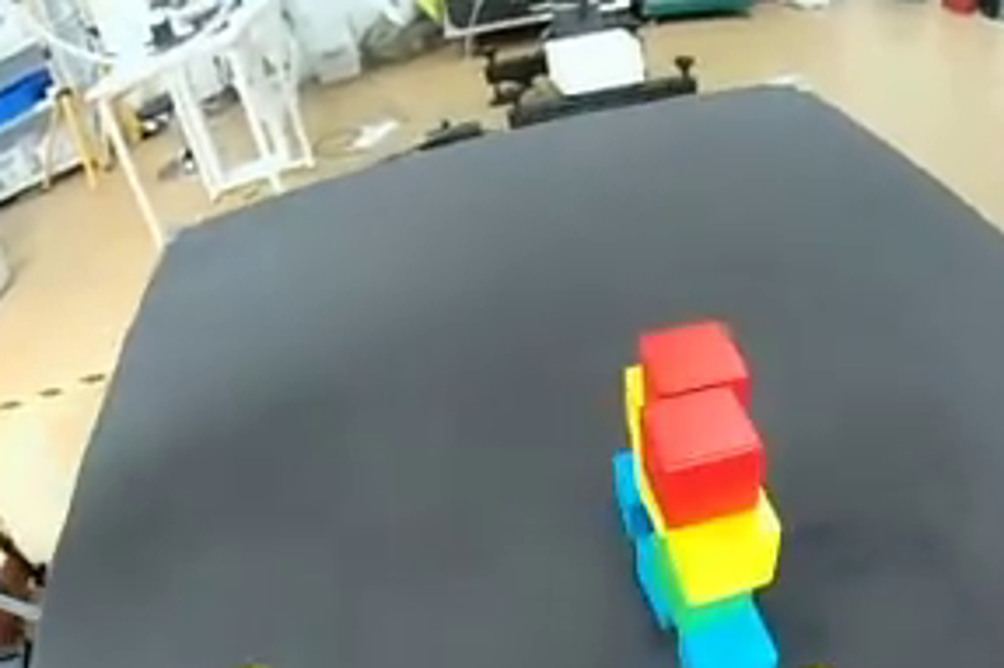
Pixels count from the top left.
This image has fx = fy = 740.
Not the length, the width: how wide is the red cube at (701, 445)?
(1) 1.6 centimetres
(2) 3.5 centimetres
(2) 3.5 centimetres
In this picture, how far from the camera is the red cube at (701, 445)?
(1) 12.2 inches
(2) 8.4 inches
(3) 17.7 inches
(2) 8.4 inches
